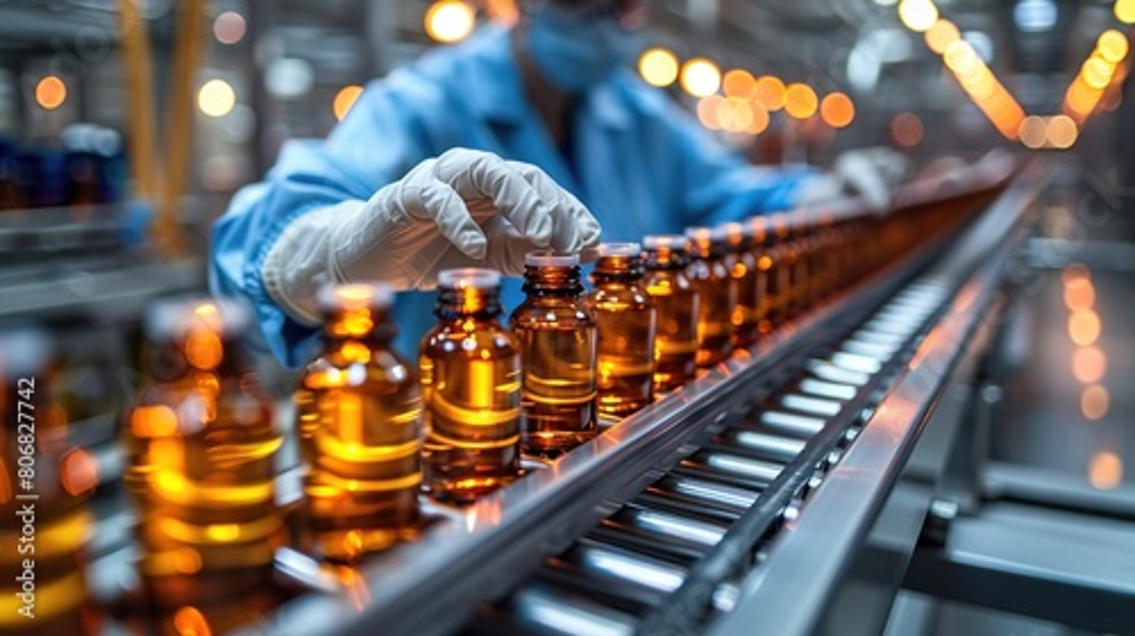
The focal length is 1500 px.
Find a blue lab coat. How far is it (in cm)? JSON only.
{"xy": [495, 119], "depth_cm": 133.2}
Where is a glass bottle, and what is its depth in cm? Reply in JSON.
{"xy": [203, 466], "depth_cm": 58.4}
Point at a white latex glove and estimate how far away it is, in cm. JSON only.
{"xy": [427, 230], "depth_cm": 79.3}
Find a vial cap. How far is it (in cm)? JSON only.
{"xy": [355, 296], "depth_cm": 61.8}
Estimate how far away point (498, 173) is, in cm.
75.2
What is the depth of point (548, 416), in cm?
73.1
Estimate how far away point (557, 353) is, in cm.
73.1
